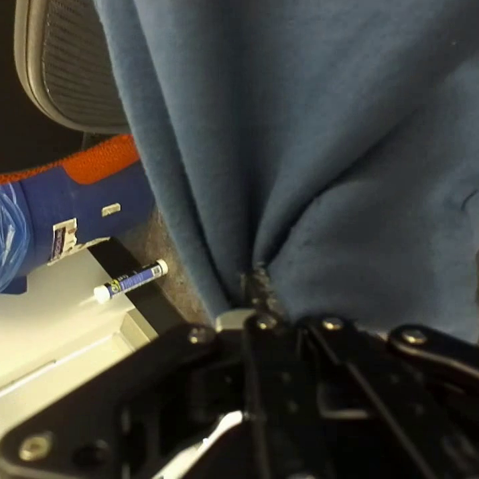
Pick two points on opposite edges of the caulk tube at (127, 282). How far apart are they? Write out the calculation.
Physical span ≈ 29.9 cm
Edge pixels: (94, 298), (166, 265)
Apparent span = √((166 − 94)² + (298 − 265)²) = 79 px
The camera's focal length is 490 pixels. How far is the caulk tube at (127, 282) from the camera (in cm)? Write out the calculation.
Distance = focal length × physical span / apparent span = 490 × 29.9 / 79 = 185.5 cm
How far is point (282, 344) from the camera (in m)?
0.115
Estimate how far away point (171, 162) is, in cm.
17.0
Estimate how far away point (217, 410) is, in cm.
12.4
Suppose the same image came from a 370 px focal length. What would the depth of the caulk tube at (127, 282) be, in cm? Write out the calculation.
Distance = focal length × physical span / apparent span = 370 × 29.9 / 79 = 140.0 cm
